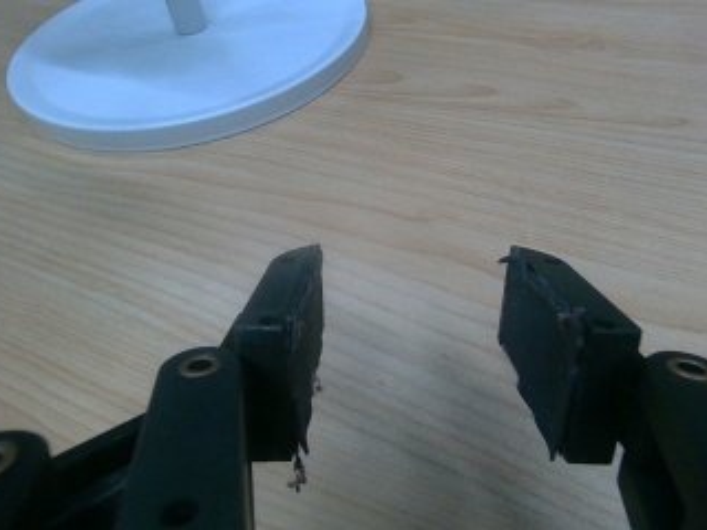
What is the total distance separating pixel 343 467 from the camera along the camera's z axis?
130 mm

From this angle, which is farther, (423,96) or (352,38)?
(352,38)

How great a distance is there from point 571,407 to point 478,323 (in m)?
0.08

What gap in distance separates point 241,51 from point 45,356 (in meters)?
0.18

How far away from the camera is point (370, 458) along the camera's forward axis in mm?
131

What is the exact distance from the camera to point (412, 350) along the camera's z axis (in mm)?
150

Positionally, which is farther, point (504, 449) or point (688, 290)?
point (688, 290)

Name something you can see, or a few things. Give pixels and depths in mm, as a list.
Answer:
- wooden table (615,144): 200 mm

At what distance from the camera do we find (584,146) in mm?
202

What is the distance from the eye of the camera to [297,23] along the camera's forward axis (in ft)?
0.92

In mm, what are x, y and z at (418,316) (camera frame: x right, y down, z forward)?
(22, 17, 157)

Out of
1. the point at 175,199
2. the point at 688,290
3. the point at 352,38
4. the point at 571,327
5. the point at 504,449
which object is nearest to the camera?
the point at 571,327

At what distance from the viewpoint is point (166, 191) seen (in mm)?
211

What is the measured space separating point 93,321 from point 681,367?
6.76 inches

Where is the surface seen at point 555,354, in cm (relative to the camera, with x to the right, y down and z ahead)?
(3.3, 1.5, 7.7)

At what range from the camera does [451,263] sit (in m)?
0.17

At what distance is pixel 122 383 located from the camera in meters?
0.15

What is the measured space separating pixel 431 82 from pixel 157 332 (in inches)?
6.95
